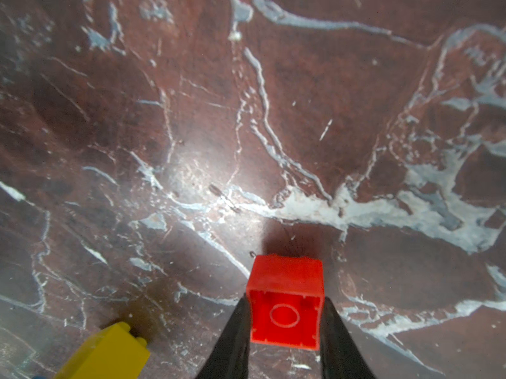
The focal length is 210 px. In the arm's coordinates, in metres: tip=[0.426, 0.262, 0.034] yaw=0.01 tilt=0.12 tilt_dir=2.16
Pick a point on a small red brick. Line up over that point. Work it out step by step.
Small red brick: at (286, 308)
Going straight down, the gripper lands at: (285, 307)
Offset right in the image ~ 0.000 m
Offset up in the image ~ 0.002 m
Image right, in the arm's axes = (cos(yaw), sin(yaw)) = (cos(0.01), sin(0.01)) = (1.000, 0.010)
Image up, in the arm's axes = (-sin(yaw), cos(yaw)) = (-0.010, 1.000)
Move = offset right * image right + offset up * image up = 0.000 * (1.000, 0.010) + 0.002 * (-0.010, 1.000) = (0.000, 0.002) m
Target = tip + move = (0.426, 0.262) + (0.000, 0.002) = (0.426, 0.264) m
Distance to move = sqrt(0.000**2 + 0.002**2) = 0.002 m
Lined up before the move (within 0.02 m)? 0.002 < 0.02, so yes
